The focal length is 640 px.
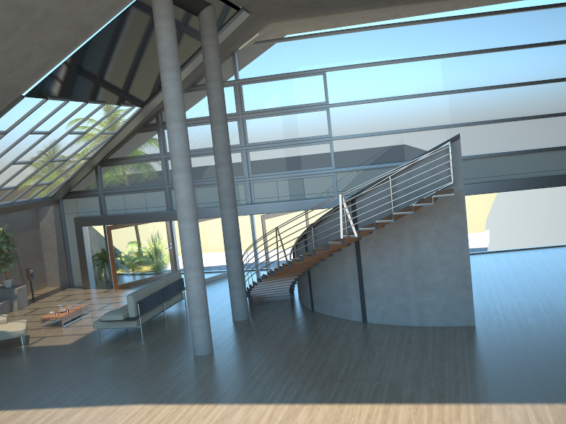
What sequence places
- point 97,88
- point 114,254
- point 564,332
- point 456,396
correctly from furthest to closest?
point 114,254
point 97,88
point 564,332
point 456,396

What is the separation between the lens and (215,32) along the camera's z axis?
13805mm

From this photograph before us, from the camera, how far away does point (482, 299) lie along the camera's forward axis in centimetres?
1394

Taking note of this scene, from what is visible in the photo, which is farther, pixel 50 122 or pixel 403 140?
pixel 403 140

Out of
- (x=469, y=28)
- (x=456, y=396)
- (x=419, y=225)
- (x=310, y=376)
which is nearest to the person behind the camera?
(x=456, y=396)

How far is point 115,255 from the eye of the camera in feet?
63.8

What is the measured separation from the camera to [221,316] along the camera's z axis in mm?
14916

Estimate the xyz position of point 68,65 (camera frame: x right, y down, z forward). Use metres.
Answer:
(-4.12, -2.83, 12.29)

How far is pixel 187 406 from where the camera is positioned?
9654 mm

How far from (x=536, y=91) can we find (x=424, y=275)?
7486 millimetres

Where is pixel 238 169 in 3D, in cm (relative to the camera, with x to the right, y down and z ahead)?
(-126, -120, 1814)

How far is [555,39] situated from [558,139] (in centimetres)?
262

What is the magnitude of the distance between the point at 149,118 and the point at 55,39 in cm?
751

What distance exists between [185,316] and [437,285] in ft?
20.2

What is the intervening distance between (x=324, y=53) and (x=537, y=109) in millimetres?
5839

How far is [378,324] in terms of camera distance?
508 inches

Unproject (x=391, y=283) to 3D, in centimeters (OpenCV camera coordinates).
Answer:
(214, 140, 1260)

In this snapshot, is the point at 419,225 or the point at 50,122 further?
the point at 50,122

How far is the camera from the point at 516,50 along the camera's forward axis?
16.8 metres

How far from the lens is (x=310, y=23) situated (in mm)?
17815

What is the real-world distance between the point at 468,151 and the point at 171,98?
893 cm

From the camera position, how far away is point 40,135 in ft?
48.2

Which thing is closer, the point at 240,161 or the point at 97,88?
the point at 97,88
